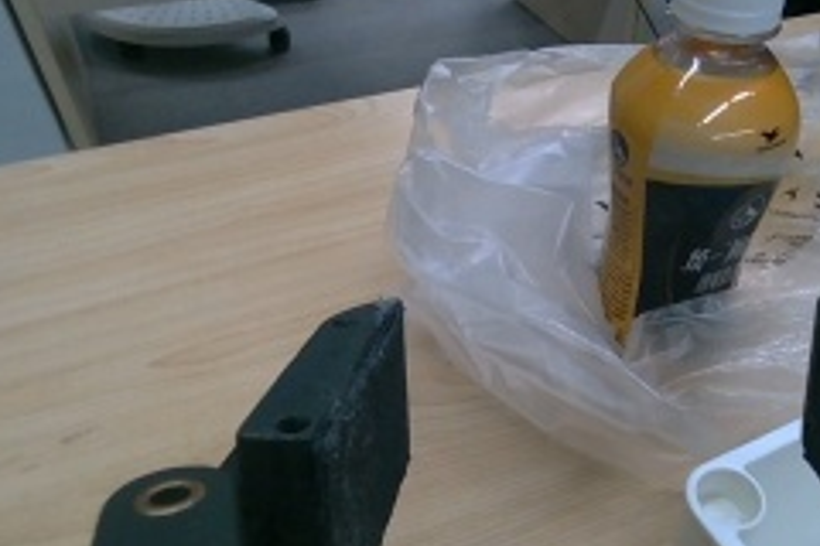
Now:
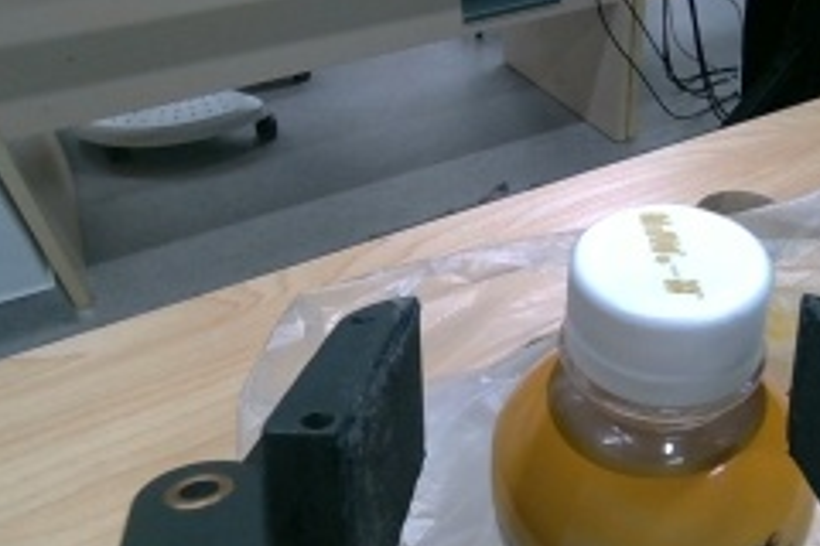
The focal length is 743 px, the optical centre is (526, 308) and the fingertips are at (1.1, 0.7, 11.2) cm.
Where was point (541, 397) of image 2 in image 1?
[648, 54]
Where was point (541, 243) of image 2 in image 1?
[608, 47]
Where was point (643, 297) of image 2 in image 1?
out of view
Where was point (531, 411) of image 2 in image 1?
[640, 65]
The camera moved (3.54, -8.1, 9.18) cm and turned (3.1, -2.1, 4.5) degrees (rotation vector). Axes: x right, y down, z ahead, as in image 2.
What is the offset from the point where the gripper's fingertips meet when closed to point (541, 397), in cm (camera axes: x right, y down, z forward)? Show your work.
Match in image 1: (648, 54)
Lens distortion: small
Corrected for the turn = (648, 54) rotated by (-3.1, 2.1, -4.5) degrees = (655, 87)
Parallax in y = 87 - 397 = -310 px
Pixels from centre = 87 - 308 = -221 px
Depth = (focal length × move down - pixels from centre × move ahead) / parallax = (743 × (-8.1) - (-221) × 9.18) / (-310) = (-6018.3 - (-2028.78)) / (-310) = -3989.52 / (-310) = 12.9 cm
Right of the camera = (x - centre x) × depth / focal length = (541 - 526) × 12.9 / 743 = 0.3 cm
Down from the camera = (y - centre y) × depth / focal length = (397 - 308) × 12.9 / 743 = 1.5 cm
From the fingertips = (right, down, depth) - fingertips = (0.3, 1.5, 12.9) - (1.1, 0.7, 11.2) = (-0.8, 0.8, 1.7) cm
Is that point where the fingertips would close? maybe
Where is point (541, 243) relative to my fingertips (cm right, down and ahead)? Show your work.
Match in image 1: (608, 47)
Lens distortion: small
Corrected for the turn = (608, 47) rotated by (-3.1, 2.1, -4.5) degrees = (615, 84)
Parallax in y = 84 - 243 = -159 px
Pixels from centre = 84 - 308 = -224 px
Depth = (focal length × move down - pixels from centre × move ahead) / parallax = (743 × (-8.1) - (-224) × 9.18) / (-159) = (-6018.3 - (-2056.32)) / (-159) = -3961.98 / (-159) = 24.9 cm
Right of the camera = (x - centre x) × depth / focal length = (541 - 526) × 24.9 / 743 = 0.5 cm
Down from the camera = (y - centre y) × depth / focal length = (243 - 308) × 24.9 / 743 = -2.2 cm
From the fingertips = (right, down, depth) - fingertips = (0.5, -2.2, 24.9) - (1.1, 0.7, 11.2) = (-0.6, -2.9, 13.7) cm
Is that point where the fingertips would close? no
